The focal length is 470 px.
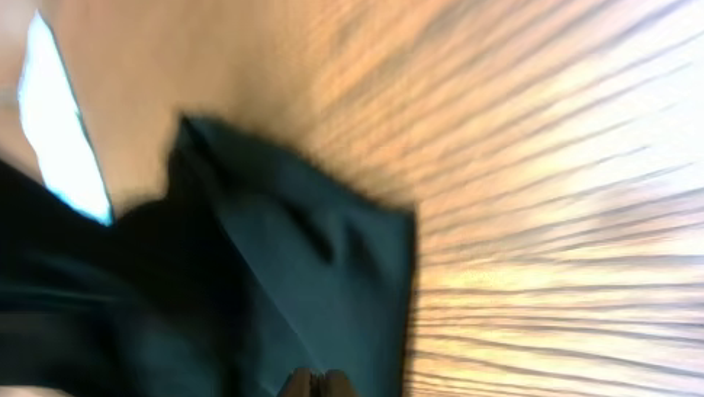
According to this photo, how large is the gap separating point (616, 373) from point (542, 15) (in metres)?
0.125

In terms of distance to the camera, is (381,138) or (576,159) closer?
(576,159)

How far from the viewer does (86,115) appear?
0.531 meters

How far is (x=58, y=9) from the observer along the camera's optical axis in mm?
544

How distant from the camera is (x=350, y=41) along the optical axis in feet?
0.751

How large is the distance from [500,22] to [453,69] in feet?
0.079

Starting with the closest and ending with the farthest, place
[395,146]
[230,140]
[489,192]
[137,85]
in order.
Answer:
[489,192], [395,146], [230,140], [137,85]

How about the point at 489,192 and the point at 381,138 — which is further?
the point at 381,138

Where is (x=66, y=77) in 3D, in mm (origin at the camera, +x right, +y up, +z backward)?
(-355, 150, -564)

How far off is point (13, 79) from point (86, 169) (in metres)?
0.315

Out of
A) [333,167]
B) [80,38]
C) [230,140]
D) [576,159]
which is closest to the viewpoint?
[576,159]

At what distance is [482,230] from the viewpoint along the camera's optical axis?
195mm

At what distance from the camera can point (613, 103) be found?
6.15 inches

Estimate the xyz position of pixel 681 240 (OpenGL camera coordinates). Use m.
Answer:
(0.099, -0.013, -0.149)

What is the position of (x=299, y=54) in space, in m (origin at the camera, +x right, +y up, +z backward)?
(-0.029, 0.077, -0.256)

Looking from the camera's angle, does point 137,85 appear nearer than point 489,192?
No

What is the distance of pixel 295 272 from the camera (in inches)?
10.26

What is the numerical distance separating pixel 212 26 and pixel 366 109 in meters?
0.148

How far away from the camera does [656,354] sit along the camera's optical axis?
157 millimetres

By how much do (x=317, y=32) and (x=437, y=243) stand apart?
123 mm

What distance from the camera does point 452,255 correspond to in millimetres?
206

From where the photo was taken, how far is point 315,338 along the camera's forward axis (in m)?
0.257
